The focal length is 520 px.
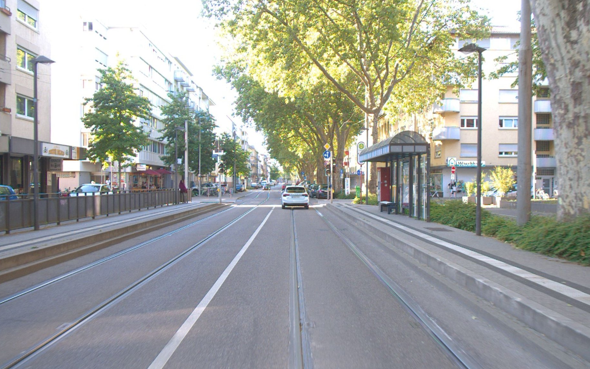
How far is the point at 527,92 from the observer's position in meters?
11.4

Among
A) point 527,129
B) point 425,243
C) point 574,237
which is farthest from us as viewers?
point 527,129

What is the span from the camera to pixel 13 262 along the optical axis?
881cm

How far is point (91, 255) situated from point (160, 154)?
5457cm

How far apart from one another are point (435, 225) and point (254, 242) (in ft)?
18.2

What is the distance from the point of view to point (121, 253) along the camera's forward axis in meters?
12.0

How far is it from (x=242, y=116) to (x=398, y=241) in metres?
54.0

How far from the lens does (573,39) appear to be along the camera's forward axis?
851 cm

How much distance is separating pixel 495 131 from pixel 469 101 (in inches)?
157

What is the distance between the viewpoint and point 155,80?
6188 cm

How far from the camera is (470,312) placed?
6.12 meters

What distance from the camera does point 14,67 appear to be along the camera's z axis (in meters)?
30.2

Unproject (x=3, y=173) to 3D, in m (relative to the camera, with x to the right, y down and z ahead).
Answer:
(-16.36, -0.60, 29.39)

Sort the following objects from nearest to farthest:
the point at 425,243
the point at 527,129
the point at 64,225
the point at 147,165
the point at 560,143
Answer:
1. the point at 560,143
2. the point at 425,243
3. the point at 527,129
4. the point at 64,225
5. the point at 147,165

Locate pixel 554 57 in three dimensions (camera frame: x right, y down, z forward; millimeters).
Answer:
(4429, -2064, 8765)

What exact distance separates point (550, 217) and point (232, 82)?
152 feet

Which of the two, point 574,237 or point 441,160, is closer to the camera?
point 574,237

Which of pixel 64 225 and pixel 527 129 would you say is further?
pixel 64 225

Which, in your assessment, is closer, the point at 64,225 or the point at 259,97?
the point at 64,225

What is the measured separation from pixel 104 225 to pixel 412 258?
9835 millimetres

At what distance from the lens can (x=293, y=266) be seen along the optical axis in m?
9.81

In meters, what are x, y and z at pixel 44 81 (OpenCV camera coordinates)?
(-16.23, -6.40, 33.88)

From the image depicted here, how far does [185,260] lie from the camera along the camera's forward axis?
10.5 m
